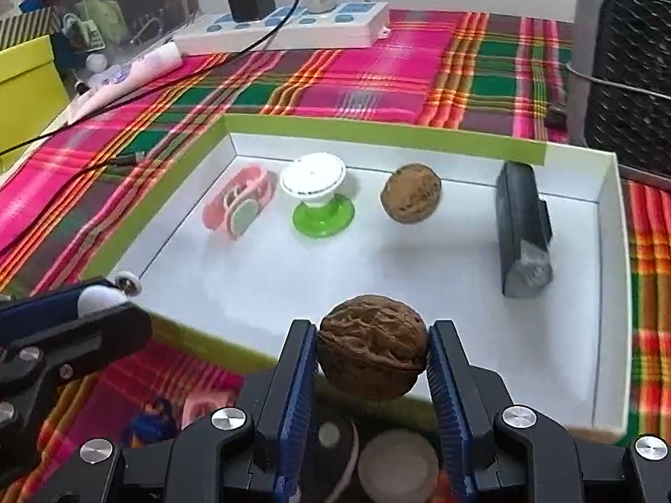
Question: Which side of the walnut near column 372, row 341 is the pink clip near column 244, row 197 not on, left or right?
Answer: right

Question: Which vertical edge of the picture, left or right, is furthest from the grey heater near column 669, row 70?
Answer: left

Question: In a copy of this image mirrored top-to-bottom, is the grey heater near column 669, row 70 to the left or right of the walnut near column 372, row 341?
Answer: right

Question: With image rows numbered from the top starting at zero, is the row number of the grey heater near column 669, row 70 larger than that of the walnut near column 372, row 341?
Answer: no

